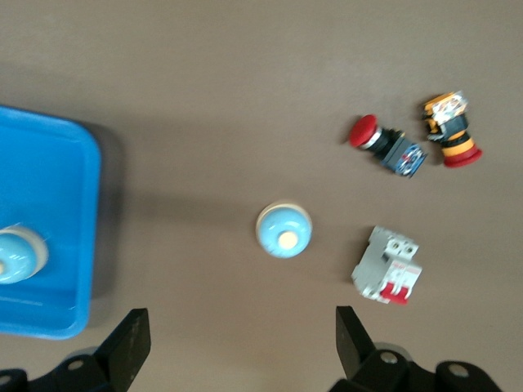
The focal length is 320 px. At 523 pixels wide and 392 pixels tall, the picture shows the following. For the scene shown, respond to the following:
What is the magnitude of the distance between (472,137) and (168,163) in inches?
13.74

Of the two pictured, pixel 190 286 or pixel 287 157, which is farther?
pixel 190 286

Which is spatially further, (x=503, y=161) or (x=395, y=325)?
(x=395, y=325)

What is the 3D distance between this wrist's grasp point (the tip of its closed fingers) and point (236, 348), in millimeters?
305

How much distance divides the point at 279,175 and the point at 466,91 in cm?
22.6

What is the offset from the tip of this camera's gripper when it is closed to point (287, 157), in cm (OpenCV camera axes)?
(3.9, -10.4, 19.6)

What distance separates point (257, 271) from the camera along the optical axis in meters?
0.398

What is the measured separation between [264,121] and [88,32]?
19.8 cm

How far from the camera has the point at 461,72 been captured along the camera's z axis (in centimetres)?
34.0

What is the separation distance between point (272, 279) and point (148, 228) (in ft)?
0.540

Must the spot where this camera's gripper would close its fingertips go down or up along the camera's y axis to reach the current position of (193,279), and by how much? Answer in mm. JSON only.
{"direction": "down", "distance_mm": 44}

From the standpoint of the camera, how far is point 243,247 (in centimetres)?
38.8

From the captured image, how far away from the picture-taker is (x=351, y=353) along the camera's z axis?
123mm

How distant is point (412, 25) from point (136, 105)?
0.989ft

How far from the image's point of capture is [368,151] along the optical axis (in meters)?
0.359

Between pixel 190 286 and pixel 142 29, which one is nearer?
pixel 142 29

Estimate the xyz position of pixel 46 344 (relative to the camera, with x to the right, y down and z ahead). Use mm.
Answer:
(-289, 196, 417)

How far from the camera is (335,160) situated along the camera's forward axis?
36.2 cm

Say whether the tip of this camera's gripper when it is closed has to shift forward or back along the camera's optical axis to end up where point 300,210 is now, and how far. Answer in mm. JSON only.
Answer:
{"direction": "forward", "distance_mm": 207}

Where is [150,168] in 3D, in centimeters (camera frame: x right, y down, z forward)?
(-12.7, -3.2, 35.6)

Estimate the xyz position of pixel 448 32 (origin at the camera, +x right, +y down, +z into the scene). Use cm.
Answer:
(19.5, -17.2, 32.8)

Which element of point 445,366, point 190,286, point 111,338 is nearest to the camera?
point 445,366

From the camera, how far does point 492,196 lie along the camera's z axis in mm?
383

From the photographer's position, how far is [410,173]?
34.2 centimetres

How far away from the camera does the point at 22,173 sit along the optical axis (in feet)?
1.138

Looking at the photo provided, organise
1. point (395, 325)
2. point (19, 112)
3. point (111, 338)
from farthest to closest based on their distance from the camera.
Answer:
point (395, 325)
point (19, 112)
point (111, 338)

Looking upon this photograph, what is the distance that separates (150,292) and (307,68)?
0.325 metres
